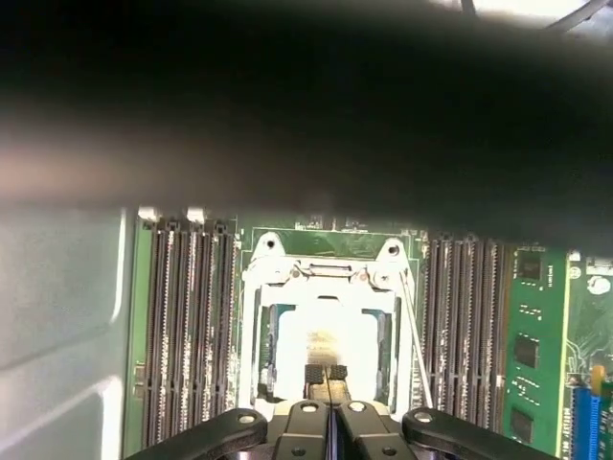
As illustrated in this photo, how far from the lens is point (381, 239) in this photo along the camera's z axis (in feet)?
0.561

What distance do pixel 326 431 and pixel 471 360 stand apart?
9.8 cm

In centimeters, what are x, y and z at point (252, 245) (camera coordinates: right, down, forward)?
(-2.3, 0.5, 17.2)

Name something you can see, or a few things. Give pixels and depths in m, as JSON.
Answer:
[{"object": "cpu cover", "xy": [257, 335], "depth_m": 0.169}]

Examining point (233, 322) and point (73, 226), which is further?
point (233, 322)

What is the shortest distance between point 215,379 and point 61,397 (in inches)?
2.34

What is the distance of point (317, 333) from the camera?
16.3 centimetres

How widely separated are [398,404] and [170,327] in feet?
0.353

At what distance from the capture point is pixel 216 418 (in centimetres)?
9.8

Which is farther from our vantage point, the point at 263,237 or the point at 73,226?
the point at 263,237

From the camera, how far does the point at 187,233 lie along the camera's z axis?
170 mm

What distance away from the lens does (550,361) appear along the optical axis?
0.140 m

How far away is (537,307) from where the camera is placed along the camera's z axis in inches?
5.78

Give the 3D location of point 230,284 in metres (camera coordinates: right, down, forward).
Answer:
(-0.033, 0.022, 0.171)

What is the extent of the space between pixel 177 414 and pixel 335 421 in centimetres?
9.0

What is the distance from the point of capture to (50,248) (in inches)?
4.84

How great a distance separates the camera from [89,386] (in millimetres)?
151
